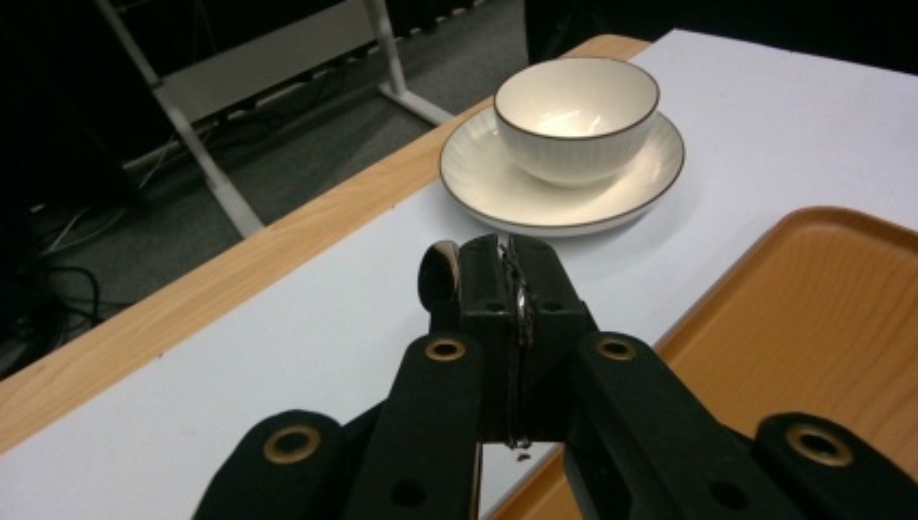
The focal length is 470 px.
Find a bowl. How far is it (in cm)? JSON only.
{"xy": [574, 105], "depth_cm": 37.1}
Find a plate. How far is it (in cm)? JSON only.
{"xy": [507, 200], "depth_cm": 36.1}
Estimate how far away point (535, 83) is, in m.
0.366
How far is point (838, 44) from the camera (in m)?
0.749
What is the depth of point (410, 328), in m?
0.300
